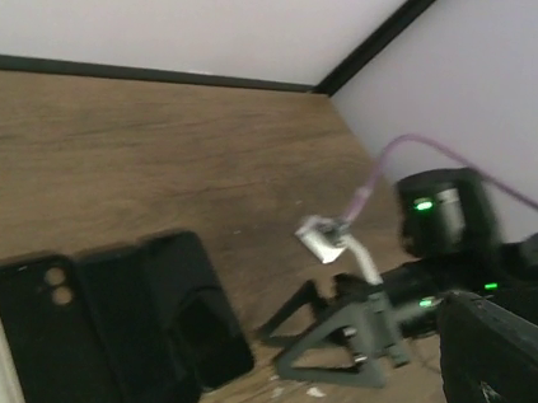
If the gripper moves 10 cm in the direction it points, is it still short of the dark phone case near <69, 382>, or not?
Yep
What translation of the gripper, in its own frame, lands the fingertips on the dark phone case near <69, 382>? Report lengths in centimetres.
Left: 9.7 cm / down: 24.1 cm / forward: 18.6 cm
